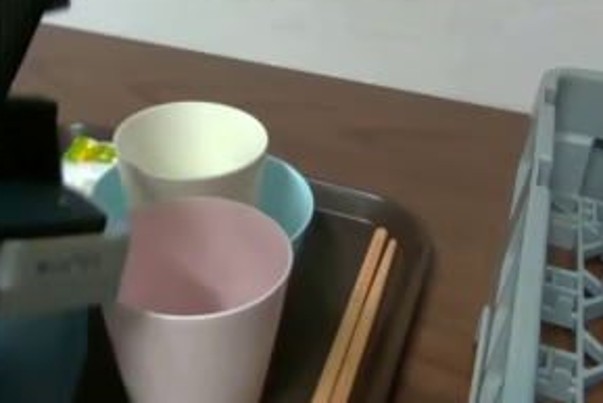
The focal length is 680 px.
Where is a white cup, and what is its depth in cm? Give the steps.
Position in the image: (193, 143)
Edges: (118, 158), (266, 150)
Span in the image = √((266 - 118)² + (158 - 150)²) = 148 px
Actual span ≈ 7.1 cm
Depth = focal length × actual span / span in the image = 680 × 7.1 / 148 = 32.6 cm
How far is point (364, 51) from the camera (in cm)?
62.8
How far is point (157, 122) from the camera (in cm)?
34.7
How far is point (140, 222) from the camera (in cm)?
27.6
